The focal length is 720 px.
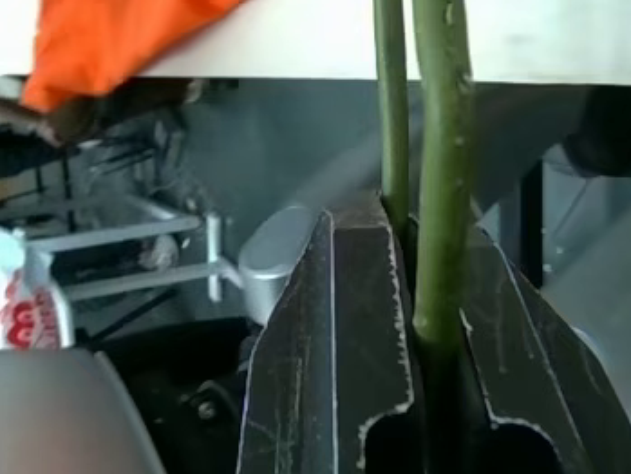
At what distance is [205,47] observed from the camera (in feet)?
0.96

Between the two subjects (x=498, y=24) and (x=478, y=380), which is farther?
(x=498, y=24)

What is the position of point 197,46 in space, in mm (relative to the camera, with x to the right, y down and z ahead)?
(-49, -81, 298)

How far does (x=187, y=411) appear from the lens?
1.019 ft

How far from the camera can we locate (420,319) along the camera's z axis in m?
0.07

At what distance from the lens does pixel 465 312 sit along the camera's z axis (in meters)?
0.07

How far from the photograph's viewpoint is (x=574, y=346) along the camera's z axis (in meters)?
0.07

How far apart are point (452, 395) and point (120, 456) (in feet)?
0.78

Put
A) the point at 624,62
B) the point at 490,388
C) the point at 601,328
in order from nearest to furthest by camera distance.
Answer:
the point at 490,388 → the point at 624,62 → the point at 601,328

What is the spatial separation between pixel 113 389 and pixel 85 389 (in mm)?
12

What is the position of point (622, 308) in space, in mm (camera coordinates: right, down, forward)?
(126, 29, 291)

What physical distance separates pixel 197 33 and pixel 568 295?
194 mm

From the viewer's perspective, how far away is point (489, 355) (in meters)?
0.06

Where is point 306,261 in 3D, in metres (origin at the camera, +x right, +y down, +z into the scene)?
(-0.001, 0.002, 0.075)

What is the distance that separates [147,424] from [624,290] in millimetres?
205

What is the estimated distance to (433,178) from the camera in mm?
63

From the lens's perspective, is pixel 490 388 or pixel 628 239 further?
pixel 628 239

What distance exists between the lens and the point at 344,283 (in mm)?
68

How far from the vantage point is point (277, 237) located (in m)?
0.48

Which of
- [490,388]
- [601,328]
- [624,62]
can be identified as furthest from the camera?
[601,328]

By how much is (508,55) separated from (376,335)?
0.13 m
